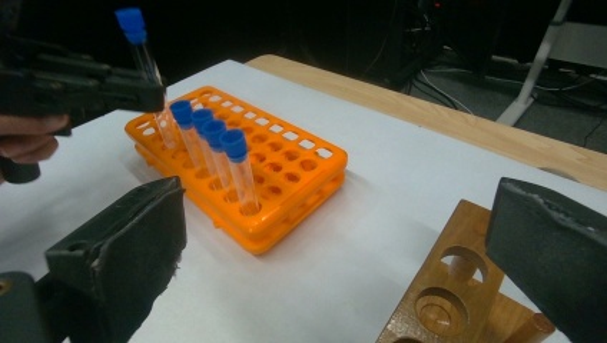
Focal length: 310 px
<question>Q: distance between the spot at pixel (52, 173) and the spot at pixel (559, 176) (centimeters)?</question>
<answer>Approximately 57.2 centimeters.</answer>
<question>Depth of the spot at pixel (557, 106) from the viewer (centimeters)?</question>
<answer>Maybe 146.1 centimeters.</answer>
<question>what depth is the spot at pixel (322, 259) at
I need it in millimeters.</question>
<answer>The spot at pixel (322, 259) sits about 264 millimeters away.</answer>
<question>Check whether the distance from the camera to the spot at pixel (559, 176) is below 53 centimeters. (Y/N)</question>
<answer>Y.</answer>
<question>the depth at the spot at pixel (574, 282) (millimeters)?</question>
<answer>Depth: 63 millimeters.</answer>
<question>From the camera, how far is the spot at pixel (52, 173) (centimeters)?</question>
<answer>Maybe 38.1 centimeters.</answer>
